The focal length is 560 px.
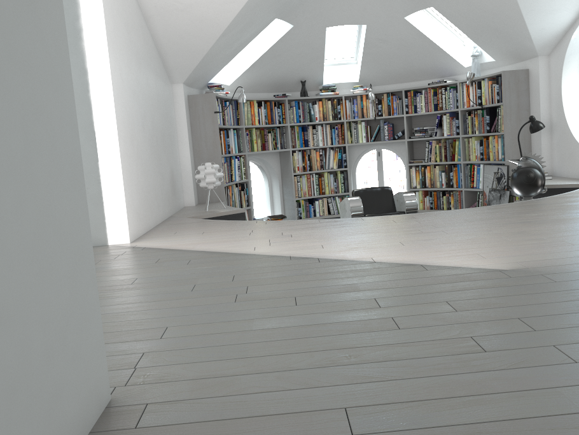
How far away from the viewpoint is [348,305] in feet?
7.31

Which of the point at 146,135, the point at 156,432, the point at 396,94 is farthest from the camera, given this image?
the point at 396,94

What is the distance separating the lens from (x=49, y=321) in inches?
47.1

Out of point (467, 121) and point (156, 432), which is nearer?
point (156, 432)

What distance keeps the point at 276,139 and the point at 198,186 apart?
1875 mm

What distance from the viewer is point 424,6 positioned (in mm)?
7129

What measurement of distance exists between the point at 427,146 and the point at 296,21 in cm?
274

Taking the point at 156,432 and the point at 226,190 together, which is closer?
the point at 156,432

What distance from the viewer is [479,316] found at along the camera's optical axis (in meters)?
1.97

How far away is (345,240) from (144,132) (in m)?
2.39

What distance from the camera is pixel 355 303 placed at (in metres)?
2.25

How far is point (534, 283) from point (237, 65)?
637 centimetres

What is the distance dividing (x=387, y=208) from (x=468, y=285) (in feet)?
15.7

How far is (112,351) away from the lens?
6.33ft

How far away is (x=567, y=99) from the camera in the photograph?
21.6 feet

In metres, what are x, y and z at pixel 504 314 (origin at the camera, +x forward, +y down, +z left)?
(1.96, 0.34, -0.75)

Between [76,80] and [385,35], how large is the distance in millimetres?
5068

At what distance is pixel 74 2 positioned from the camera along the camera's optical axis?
4.10 metres

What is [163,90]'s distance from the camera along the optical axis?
6.14 m

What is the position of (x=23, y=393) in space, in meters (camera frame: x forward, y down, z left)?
(1.06, 0.32, 0.49)

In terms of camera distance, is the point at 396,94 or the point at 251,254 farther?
the point at 396,94

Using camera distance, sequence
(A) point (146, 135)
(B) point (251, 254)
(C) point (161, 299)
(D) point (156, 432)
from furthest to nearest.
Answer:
1. (A) point (146, 135)
2. (B) point (251, 254)
3. (C) point (161, 299)
4. (D) point (156, 432)

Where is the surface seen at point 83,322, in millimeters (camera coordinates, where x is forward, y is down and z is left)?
(1388, 255, 503)
